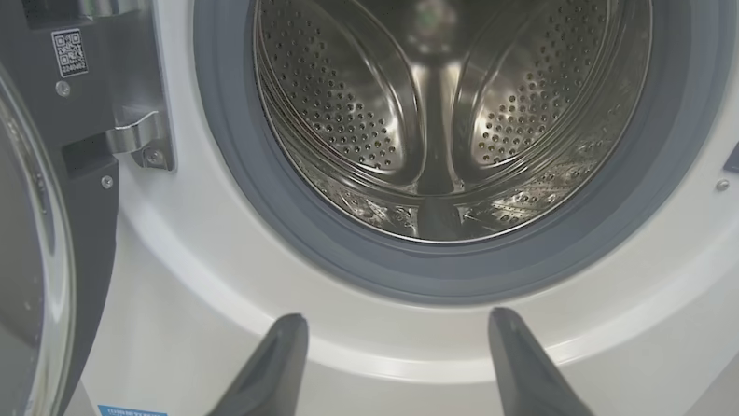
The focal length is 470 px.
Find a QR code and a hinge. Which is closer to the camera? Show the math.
QR code: at (70, 52), depth ≈ 21.2 cm
Hinge: at (131, 47), depth ≈ 25.1 cm
Compare the depths: 21.2 < 25.1
Closer to the camera: QR code
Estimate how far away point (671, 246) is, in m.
0.354
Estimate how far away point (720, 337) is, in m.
0.387
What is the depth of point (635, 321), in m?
0.384
